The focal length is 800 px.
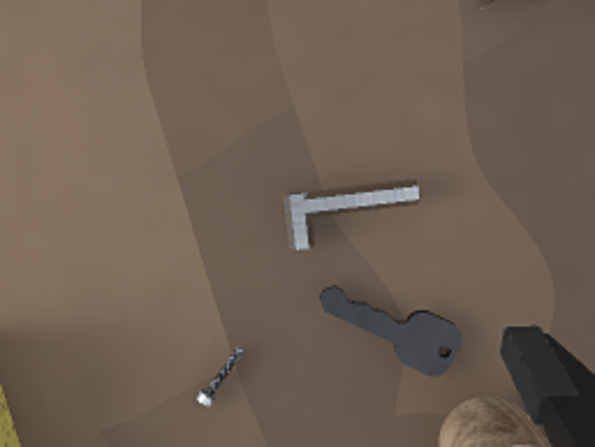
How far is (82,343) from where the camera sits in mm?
258

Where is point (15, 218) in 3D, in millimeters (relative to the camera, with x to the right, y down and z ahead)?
(-91, -1, 252)

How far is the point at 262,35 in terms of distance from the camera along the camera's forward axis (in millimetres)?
245

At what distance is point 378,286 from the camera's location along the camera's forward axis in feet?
0.84

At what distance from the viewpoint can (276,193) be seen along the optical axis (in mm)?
253

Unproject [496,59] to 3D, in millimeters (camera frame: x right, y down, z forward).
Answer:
(61, -51, 248)

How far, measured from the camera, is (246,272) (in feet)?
0.84

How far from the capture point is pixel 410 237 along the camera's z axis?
255 mm

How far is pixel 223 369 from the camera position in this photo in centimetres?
25.6

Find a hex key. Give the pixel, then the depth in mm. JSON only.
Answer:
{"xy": [341, 202], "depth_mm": 246}

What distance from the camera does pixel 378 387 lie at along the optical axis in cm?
26.2

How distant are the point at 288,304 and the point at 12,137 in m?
0.10

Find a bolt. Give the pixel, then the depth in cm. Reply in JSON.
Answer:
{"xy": [218, 380], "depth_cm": 25.7}
